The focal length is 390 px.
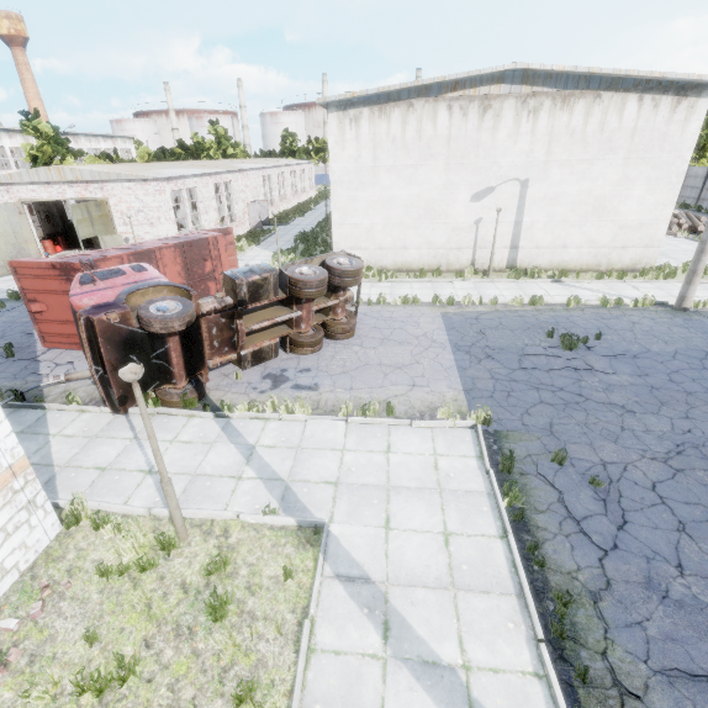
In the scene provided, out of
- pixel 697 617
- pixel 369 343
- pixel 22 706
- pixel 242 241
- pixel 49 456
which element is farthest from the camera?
pixel 242 241

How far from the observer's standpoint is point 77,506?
6.95 metres

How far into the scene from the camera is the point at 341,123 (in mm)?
18861

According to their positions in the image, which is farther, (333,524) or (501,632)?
(333,524)

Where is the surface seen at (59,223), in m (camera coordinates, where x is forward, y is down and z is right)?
(29.33, -9.82, -22.30)

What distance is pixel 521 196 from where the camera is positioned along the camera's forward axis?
19.6 m

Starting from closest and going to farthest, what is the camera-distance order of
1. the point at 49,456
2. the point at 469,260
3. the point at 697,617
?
the point at 697,617, the point at 49,456, the point at 469,260

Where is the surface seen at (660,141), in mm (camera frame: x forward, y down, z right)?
(18192, -9451, 13617)

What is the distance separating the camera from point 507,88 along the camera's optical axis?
17.8 metres

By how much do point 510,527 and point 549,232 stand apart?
58.3ft

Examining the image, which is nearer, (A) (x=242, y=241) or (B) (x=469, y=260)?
(B) (x=469, y=260)

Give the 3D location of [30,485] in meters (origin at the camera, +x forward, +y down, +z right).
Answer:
(6.24, 2.15, -5.30)

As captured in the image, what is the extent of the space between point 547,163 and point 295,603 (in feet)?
68.0

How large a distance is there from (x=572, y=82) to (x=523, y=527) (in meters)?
19.2

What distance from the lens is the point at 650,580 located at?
6.03 m

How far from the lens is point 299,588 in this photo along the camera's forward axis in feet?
19.4

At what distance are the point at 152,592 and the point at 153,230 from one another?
22.2 meters

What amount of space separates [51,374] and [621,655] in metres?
14.9

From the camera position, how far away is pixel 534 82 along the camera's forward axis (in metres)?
17.6

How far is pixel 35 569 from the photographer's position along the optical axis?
619cm

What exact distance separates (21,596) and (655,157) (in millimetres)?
25863

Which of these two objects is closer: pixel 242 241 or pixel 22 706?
pixel 22 706

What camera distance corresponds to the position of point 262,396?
10749 millimetres
